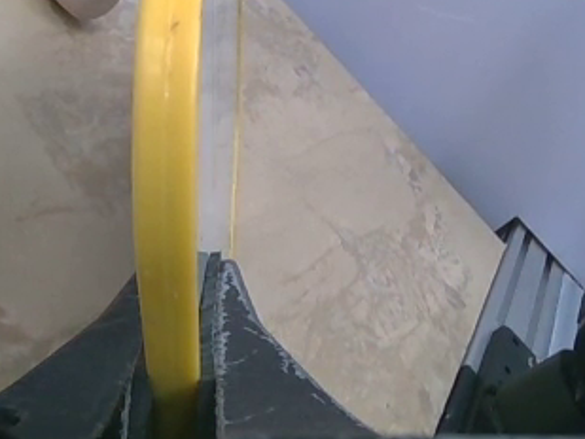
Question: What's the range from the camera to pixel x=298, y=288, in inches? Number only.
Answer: 17.9

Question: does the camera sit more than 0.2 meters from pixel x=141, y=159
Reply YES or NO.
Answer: NO.

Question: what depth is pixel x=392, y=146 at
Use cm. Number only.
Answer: 67.4

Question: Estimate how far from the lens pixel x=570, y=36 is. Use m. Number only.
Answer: 0.663

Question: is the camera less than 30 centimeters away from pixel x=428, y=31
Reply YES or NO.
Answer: NO.

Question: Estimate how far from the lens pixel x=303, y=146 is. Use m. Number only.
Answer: 0.561

